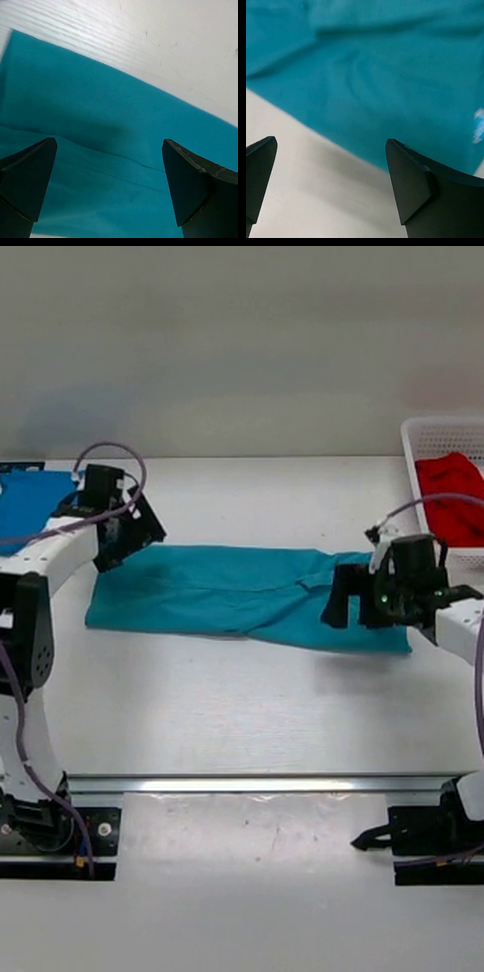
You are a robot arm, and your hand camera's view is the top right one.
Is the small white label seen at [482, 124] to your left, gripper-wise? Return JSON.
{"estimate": false}
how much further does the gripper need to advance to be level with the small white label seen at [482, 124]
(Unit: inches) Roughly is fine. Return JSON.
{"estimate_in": 1}
